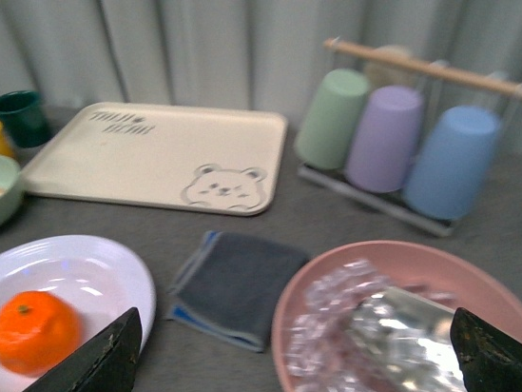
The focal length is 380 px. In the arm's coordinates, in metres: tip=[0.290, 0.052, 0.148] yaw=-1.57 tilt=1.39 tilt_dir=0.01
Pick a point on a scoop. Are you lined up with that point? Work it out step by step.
Scoop: pixel (401, 328)
Spot straight below the gripper: below the image
Error right in the image ≈ 0.103 m
Error up in the image ≈ 0.116 m
Image right, in the arm's axes = (cos(yaw), sin(yaw)) = (cos(-1.57), sin(-1.57)) = (0.001, -1.000)
Image up, in the arm's axes = (-sin(yaw), cos(yaw)) = (1.000, 0.001)
Move = error right × image right + error up × image up = 0.103 × (0.001, -1.000) + 0.116 × (1.000, 0.001) = (0.116, -0.103) m
Goal = tip + move = (0.290, 0.052) + (0.116, -0.103) = (0.406, -0.051) m
Length of the move = √(0.116² + (-0.103)²) = 0.155 m
Lined up (within 0.02 m)? 0.155 ≥ 0.02, so no
